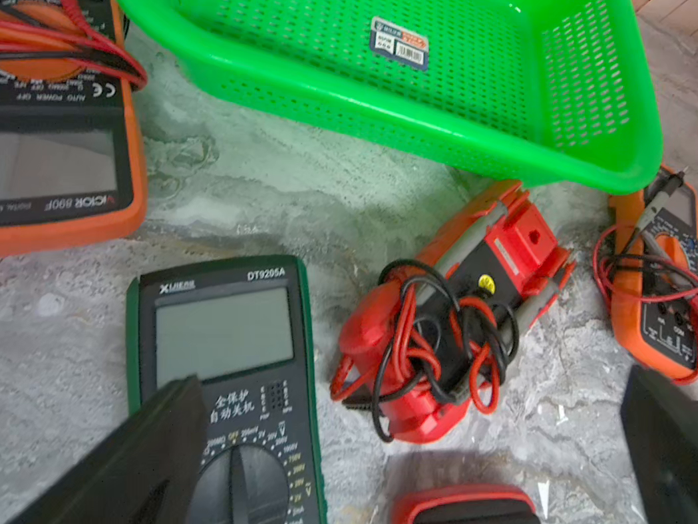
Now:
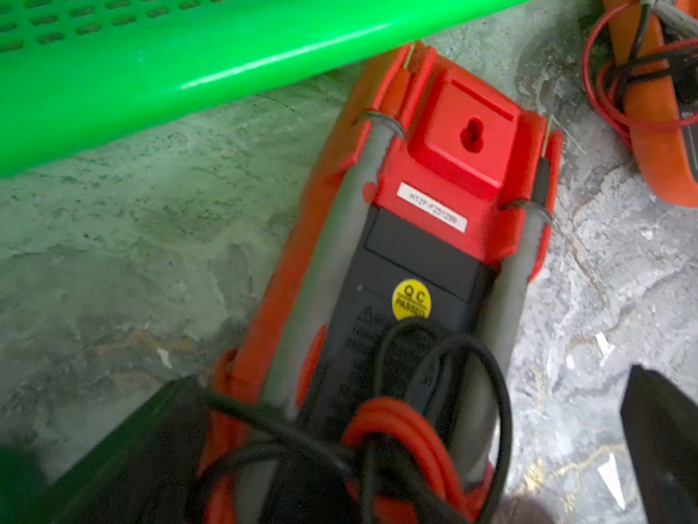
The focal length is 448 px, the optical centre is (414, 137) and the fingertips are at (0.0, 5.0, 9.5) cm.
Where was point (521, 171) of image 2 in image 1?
[550, 265]
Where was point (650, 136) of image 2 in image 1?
[622, 301]
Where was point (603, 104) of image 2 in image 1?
[600, 276]
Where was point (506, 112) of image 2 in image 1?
[551, 237]
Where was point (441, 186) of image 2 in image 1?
[512, 249]
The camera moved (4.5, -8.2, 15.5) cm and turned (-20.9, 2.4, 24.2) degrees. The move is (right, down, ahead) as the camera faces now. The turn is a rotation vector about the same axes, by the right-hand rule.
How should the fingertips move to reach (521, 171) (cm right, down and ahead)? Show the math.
Same point in image 1: (550, 265)
Lens distortion: small, but non-square pixels can throw off triangulation
Depth by eye ≈ 15.2 cm
Right of the camera = (x − centre x) × depth / focal length = (521 − 414) × 15.2 / 448 = 3.6 cm
Down from the camera = (y − centre y) × depth / focal length = (171 − 137) × 15.2 / 448 = 1.2 cm
From the fingertips = (right, down, depth) − fingertips = (3.6, 1.2, 15.2) − (0.0, 5.0, 9.5) = (3.6, -3.8, 5.7) cm
Would closing now pinch that exact spot? no
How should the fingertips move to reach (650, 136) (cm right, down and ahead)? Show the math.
Same point in image 1: (622, 301)
Lens distortion: small, but non-square pixels can throw off triangulation
Depth by eye ≈ 20.9 cm
Right of the camera = (x − centre x) × depth / focal length = (650 − 414) × 20.9 / 448 = 11.0 cm
Down from the camera = (y − centre y) × depth / focal length = (136 − 137) × 20.9 / 448 = 0.0 cm
From the fingertips = (right, down, depth) − fingertips = (11.0, 0.0, 20.9) − (0.0, 5.0, 9.5) = (11.0, -5.0, 11.4) cm
Would closing now pinch that exact spot? no
